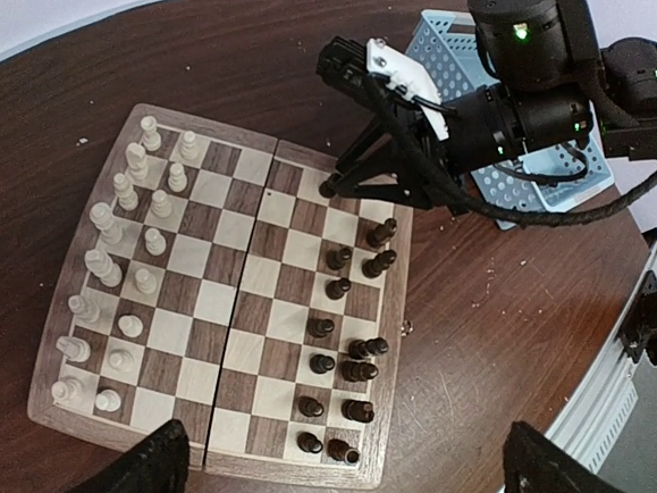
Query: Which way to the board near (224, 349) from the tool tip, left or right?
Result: That's left.
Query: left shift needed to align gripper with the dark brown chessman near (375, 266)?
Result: no
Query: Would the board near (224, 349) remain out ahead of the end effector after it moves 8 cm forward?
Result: yes
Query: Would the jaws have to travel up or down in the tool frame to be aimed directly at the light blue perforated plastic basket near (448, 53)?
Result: Go up.
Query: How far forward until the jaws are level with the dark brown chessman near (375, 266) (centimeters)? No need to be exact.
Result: Around 22 cm forward.
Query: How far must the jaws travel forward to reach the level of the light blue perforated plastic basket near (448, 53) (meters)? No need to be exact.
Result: Something like 0.39 m.
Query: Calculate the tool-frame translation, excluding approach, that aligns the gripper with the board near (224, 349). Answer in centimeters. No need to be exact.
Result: Shift 9 cm left and 9 cm down.
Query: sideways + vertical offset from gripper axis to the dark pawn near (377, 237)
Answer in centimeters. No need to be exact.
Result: Go 2 cm right and 4 cm down.
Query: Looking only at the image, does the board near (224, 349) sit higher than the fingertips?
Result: Yes.
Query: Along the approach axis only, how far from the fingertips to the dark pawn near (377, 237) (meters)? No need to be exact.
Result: About 0.24 m.
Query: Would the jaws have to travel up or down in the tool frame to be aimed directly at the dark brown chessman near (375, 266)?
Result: Go down.
